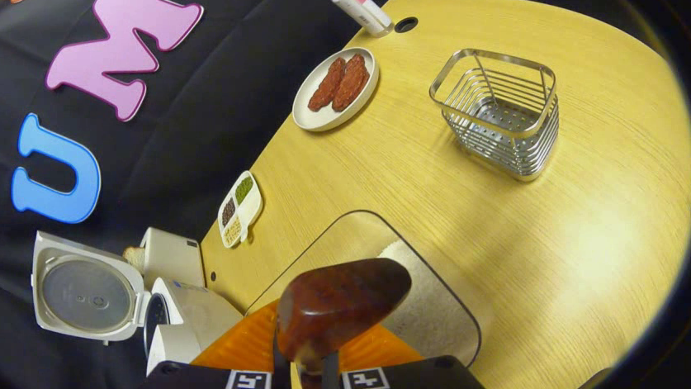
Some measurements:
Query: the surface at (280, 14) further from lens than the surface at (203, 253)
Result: No
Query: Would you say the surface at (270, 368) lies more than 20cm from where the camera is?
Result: No
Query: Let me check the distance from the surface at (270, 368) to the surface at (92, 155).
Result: 71.1cm
